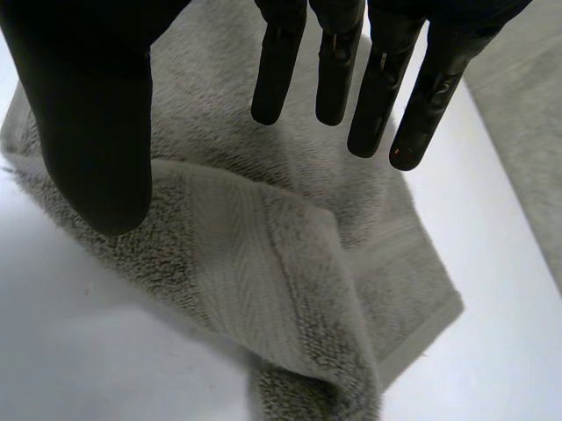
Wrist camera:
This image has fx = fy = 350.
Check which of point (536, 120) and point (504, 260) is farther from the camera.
Point (536, 120)

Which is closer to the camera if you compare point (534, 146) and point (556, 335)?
Point (556, 335)

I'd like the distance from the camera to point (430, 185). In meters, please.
About 0.393 m

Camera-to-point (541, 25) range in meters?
About 0.541 m

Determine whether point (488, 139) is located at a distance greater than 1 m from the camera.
No

